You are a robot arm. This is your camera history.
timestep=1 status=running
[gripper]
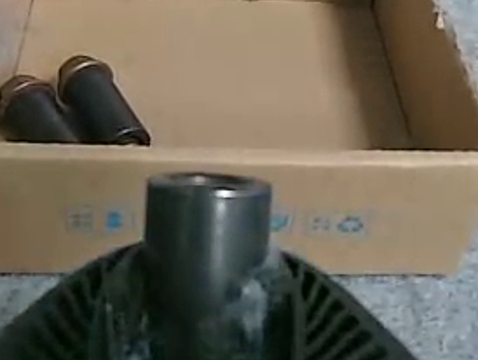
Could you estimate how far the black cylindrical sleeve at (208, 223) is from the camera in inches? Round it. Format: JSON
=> {"estimate_in": 5}
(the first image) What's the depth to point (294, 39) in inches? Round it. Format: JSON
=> {"estimate_in": 13}
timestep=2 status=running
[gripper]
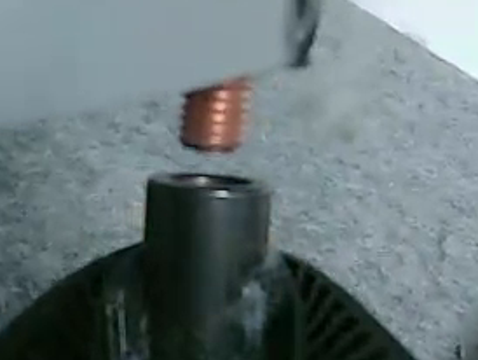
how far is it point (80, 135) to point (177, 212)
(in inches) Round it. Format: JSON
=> {"estimate_in": 9}
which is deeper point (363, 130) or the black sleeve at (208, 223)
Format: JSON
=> {"estimate": "point (363, 130)"}
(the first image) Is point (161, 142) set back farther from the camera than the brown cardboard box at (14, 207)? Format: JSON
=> {"estimate": true}
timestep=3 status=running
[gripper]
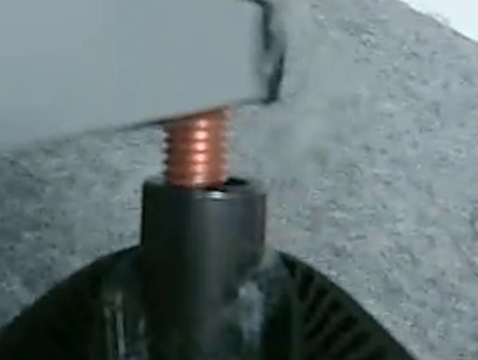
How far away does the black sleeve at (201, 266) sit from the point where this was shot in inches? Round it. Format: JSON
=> {"estimate_in": 5}
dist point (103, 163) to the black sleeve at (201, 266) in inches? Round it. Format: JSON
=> {"estimate_in": 8}
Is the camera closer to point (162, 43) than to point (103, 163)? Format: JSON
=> {"estimate": true}
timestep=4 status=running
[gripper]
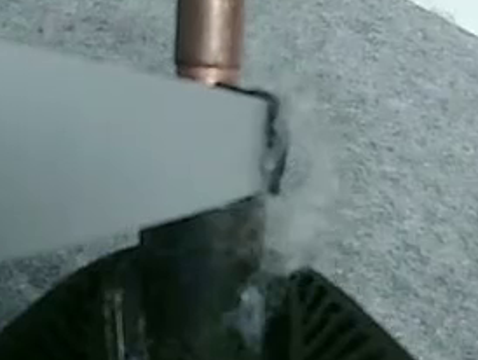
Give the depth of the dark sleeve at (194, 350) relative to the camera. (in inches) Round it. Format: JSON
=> {"estimate_in": 5}
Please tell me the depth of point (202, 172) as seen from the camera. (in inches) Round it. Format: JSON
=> {"estimate_in": 4}
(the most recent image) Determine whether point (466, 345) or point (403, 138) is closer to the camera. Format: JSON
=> {"estimate": "point (466, 345)"}
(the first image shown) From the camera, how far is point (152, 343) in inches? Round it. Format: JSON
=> {"estimate_in": 5}
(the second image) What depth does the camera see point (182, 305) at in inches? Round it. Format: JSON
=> {"estimate_in": 4}
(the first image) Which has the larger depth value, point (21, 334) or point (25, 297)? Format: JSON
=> {"estimate": "point (25, 297)"}
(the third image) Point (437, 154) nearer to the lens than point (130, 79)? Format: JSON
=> {"estimate": false}
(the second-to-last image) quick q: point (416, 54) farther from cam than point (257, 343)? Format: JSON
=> {"estimate": true}
